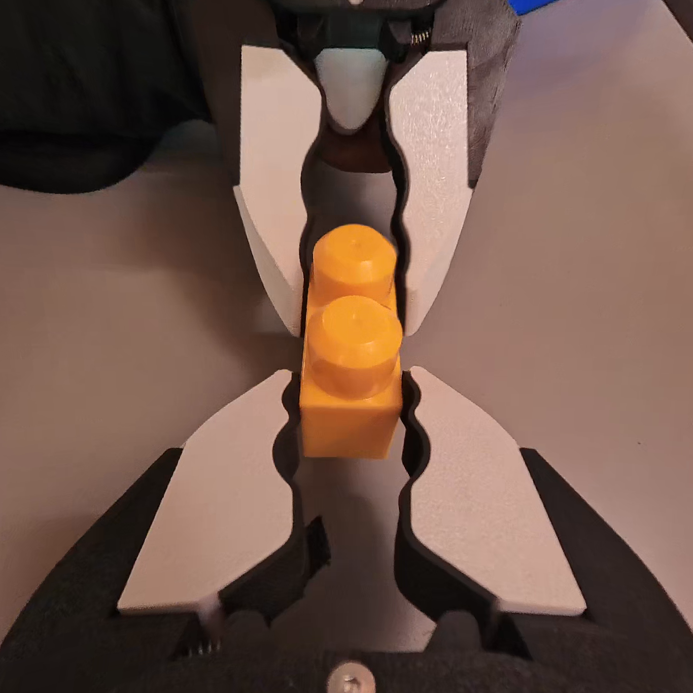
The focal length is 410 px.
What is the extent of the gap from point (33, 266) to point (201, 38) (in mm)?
168

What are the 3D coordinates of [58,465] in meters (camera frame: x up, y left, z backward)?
(-0.056, 0.130, -0.179)

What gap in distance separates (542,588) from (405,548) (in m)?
0.022

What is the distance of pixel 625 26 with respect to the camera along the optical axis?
1.125 feet

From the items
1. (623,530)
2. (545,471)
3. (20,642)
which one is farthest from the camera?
(623,530)

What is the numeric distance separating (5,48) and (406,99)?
0.214 m

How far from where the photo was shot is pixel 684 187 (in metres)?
0.258

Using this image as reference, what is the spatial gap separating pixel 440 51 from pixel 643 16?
1.048 feet

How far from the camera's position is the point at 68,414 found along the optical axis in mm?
192

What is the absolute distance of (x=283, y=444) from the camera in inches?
3.76

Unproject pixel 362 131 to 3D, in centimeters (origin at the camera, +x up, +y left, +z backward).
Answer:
(9.0, -0.7, -19.2)

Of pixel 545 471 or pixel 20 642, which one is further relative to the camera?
pixel 545 471

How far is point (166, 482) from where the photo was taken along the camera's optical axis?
3.20 inches

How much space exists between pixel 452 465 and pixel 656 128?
0.312m

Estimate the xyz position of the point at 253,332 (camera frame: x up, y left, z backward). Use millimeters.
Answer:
(5, 48, -213)

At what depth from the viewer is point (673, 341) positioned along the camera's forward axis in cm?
20.5

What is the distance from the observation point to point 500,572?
0.062m

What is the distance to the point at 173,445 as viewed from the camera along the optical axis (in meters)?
0.183

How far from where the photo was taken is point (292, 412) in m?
0.121

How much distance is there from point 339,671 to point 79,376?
8.07 inches

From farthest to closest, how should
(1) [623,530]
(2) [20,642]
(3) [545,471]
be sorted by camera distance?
(1) [623,530] → (3) [545,471] → (2) [20,642]

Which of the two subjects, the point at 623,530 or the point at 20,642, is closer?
the point at 20,642
